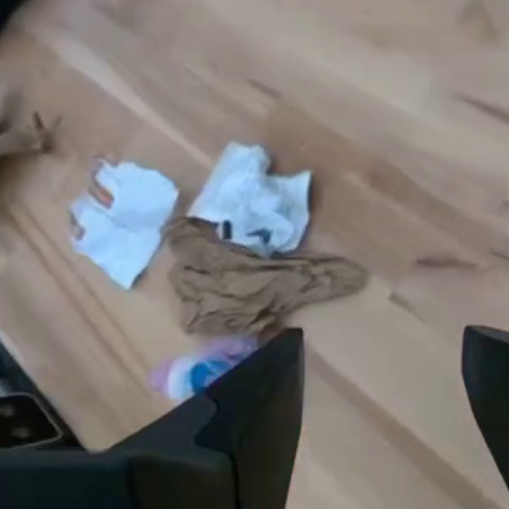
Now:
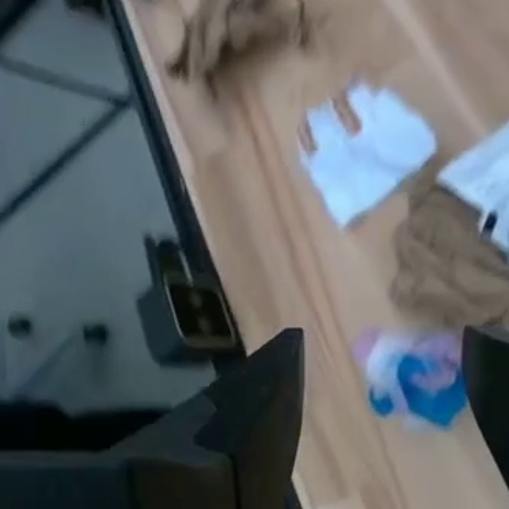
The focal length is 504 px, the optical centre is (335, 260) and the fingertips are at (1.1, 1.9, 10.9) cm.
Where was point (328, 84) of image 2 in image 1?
[80, 175]
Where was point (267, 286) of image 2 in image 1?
[81, 371]
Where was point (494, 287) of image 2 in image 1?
[260, 283]
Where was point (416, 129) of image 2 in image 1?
[157, 181]
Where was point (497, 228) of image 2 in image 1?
[235, 232]
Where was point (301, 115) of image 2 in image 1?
[66, 210]
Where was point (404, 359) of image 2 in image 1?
[194, 370]
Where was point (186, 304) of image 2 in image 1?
out of view
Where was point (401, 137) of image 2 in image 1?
[147, 192]
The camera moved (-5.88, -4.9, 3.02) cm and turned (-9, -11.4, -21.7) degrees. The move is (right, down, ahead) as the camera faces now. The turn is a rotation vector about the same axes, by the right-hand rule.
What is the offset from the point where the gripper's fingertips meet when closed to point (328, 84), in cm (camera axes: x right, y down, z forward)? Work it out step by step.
In image 1: (80, 175)
Lens distortion: small
With the camera's turn undone = (80, 175) rotated by (9, 11.4, 21.7) degrees = (246, 31)
Shift in x = 246 - 328 = -82 px
Pixels from centre = 246 - 335 = -89 px
Depth = (focal length * move right - pixels from centre * move ahead) / shift = (504 * (-5.88) - (-89) * 3.02) / (-82) = (-2963.52 - (-268.78)) / (-82) = -2694.74 / (-82) = 32.9 cm
Right of the camera = (x - centre x) * depth / focal length = (328 - 335) * 32.9 / 504 = -0.5 cm
Down from the camera = (y - centre y) * depth / focal length = (84 - 260) * 32.9 / 504 = -11.5 cm
Offset = (right, down, depth) - fingertips = (-0.5, -11.5, 32.9) - (1.1, 1.9, 10.9) = (-1.6, -13.4, 22.0) cm
Would closing now pinch that exact spot? no
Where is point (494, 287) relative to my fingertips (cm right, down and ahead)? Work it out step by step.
In image 1: (260, 283)
Lens distortion: small
With the camera's turn undone = (260, 283) rotated by (9, 11.4, 21.7) degrees = (370, 195)
Shift in x = 370 - 494 = -124 px
Pixels from centre = 370 - 335 = 35 px
Depth = (focal length * move right - pixels from centre * move ahead) / shift = (504 * (-5.88) - 35 * 3.02) / (-124) = (-2963.52 - 105.7) / (-124) = -3069.22 / (-124) = 24.8 cm
Right of the camera = (x - centre x) * depth / focal length = (494 - 335) * 24.8 / 504 = 7.8 cm
Down from the camera = (y - centre y) * depth / focal length = (287 - 260) * 24.8 / 504 = 1.3 cm
Offset = (right, down, depth) - fingertips = (7.8, 1.3, 24.8) - (1.1, 1.9, 10.9) = (6.7, -0.6, 13.9) cm
Would closing now pinch that exact spot? no
